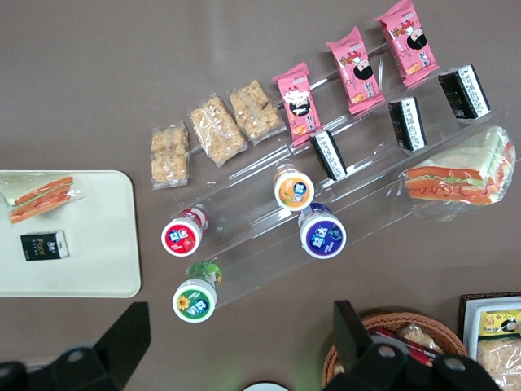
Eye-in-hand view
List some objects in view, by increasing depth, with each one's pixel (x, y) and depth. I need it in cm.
- wrapped sandwich: [479, 169], 34.1 cm
- pink snack package: [403, 32], 49.0 cm
- pink snack package: [361, 88], 50.4 cm
- pink snack package: [294, 86], 50.5 cm
- wrapped sandwich: [26, 195], 53.0 cm
- packaged rice cracker: [256, 114], 53.4 cm
- packaged rice cracker: [216, 130], 54.9 cm
- packaged rice cracker: [169, 145], 55.8 cm
- brown wicker basket: [444, 338], 61.0 cm
- packaged rice cracker: [499, 338], 61.8 cm
- clear acrylic display stand: [247, 226], 62.1 cm
- white tray: [99, 226], 62.6 cm

